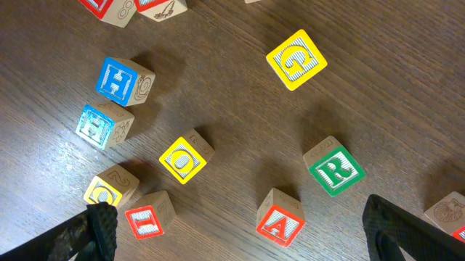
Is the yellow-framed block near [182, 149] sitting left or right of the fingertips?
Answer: Left
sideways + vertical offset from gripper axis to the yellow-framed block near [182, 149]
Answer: Left by 4.0 cm, down by 2.5 cm
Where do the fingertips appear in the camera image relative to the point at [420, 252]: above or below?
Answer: Above
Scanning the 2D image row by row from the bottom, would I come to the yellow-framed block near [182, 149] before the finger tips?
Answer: No
